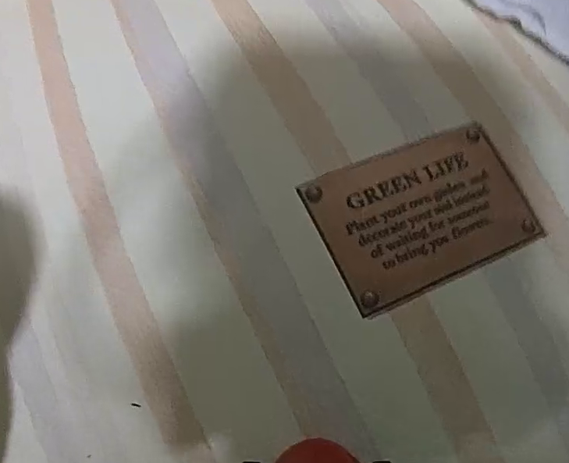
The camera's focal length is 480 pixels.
The point at (253, 20) or the point at (85, 385), which one's closer? Answer: the point at (85, 385)
How far away from the viewer does the point at (202, 400) sit? Answer: 5.2 in
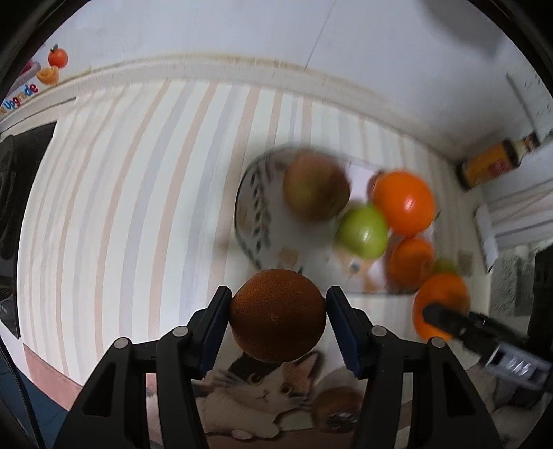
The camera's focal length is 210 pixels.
The point at (136, 318) or the point at (309, 363), which one's closer? Answer: the point at (136, 318)
How far away from the viewer does the point at (413, 279) sit? Answer: 7.7 in
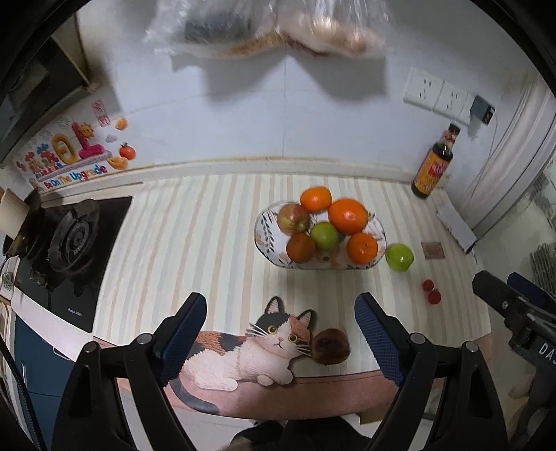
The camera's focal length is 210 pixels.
The point at (395, 337) or the point at (260, 240), which one's closer? Answer: the point at (395, 337)
How far away from the viewer does the point at (283, 242) sit? Answer: 16.6 in
